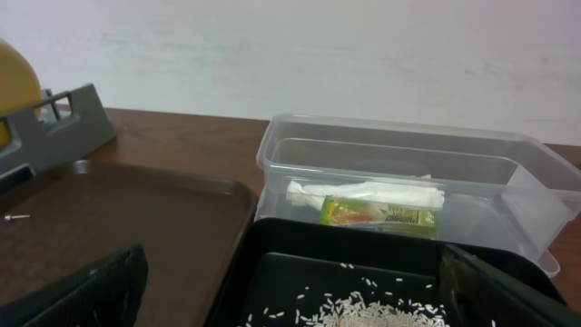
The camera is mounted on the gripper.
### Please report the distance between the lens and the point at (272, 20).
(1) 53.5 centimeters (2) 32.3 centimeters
1

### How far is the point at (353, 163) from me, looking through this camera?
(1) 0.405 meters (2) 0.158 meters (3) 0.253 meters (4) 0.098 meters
1

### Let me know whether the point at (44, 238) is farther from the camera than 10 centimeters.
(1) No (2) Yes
2

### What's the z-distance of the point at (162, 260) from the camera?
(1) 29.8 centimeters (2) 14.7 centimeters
1

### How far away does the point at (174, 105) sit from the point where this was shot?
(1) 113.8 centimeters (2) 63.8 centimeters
2

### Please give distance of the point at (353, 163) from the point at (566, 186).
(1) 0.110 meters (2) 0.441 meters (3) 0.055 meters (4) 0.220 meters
4

